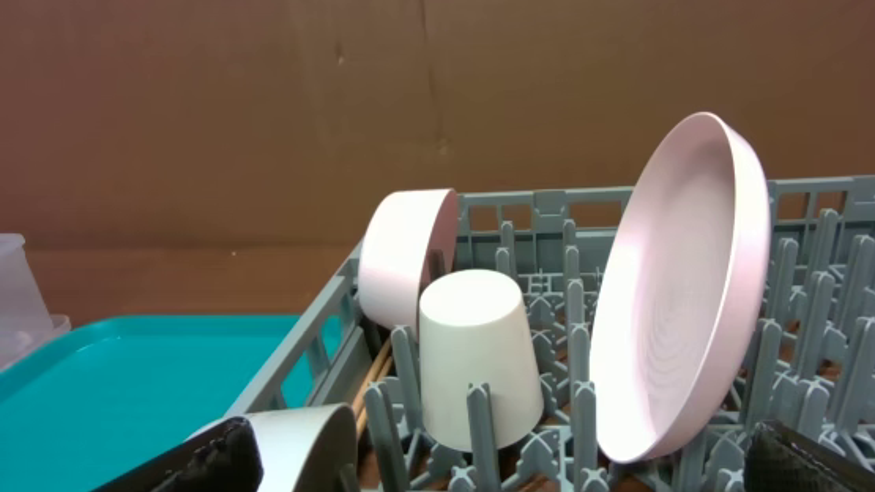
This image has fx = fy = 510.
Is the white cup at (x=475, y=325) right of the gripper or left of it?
Left
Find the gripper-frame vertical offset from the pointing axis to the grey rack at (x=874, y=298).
0.122 m down
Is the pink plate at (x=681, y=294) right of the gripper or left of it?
Right
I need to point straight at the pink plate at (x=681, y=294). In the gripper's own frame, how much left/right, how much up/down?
0.102 m to the right, then 0.067 m down
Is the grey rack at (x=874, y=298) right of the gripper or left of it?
Right
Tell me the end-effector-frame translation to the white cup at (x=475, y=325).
0.014 m to the left, then 0.068 m down, then 0.152 m forward
